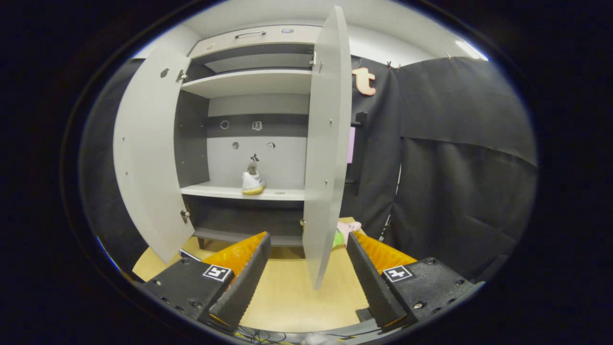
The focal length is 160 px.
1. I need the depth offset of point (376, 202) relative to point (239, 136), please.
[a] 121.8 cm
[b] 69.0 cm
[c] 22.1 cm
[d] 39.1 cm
d
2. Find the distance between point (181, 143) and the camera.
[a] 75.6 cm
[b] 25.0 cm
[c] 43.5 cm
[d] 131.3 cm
c
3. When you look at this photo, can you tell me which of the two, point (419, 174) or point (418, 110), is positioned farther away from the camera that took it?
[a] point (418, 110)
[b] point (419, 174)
b
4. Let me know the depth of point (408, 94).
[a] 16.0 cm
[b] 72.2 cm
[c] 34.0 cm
b
